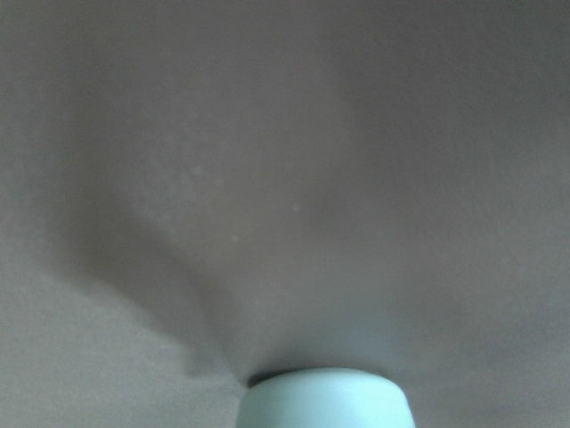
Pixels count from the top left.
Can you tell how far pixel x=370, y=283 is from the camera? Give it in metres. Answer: 0.087 metres
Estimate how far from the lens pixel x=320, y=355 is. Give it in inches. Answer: 4.8 inches
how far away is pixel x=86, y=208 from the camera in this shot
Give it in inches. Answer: 2.5 inches
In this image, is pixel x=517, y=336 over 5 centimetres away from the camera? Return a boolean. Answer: true
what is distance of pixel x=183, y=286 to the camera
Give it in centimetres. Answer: 8.6 centimetres
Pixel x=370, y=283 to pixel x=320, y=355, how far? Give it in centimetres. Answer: 4.4 centimetres
